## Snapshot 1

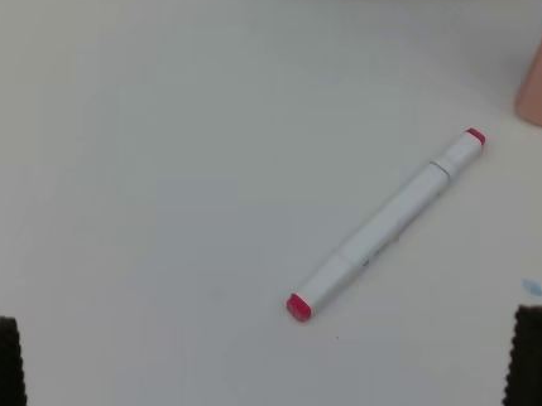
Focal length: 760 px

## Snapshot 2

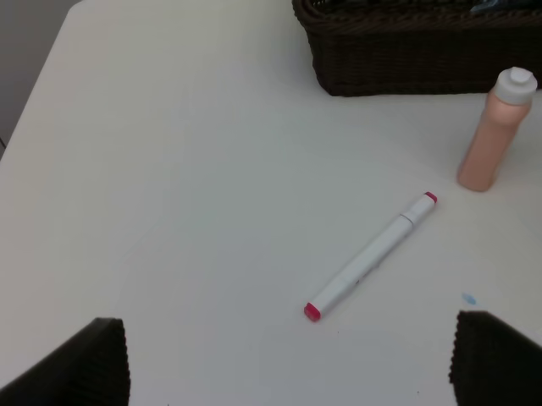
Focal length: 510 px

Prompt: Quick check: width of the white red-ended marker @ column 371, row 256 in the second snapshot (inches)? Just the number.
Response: 0.6

